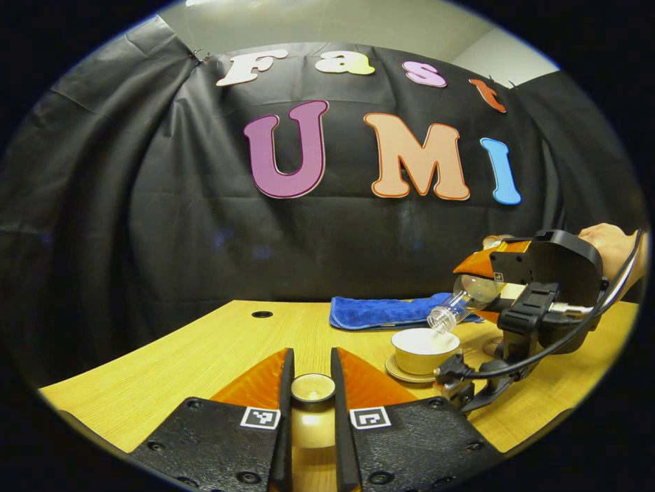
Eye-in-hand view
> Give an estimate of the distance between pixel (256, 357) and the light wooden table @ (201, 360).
8.6 cm.
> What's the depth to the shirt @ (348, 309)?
I don't see the shirt anywhere in the frame.
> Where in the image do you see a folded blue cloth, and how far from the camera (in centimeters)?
(384, 311), 42.2 cm
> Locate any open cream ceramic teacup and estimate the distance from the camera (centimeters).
(424, 350), 21.8 cm
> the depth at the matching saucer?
21.6 cm.
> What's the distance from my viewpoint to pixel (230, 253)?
62.7 cm.
